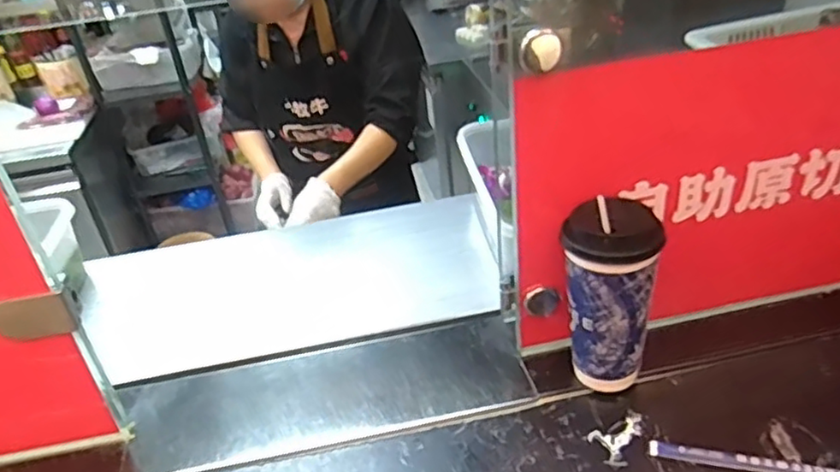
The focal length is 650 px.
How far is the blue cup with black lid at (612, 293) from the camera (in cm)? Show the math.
Endpoints: (624, 197), (585, 387)
Real size ≈ 18.6 cm
Size in pixels = √((624 - 585)² + (387 - 197)²) = 194 px
Depth = focal length × real size / size in pixels = 650 × 18.6 / 194 = 62.3 cm
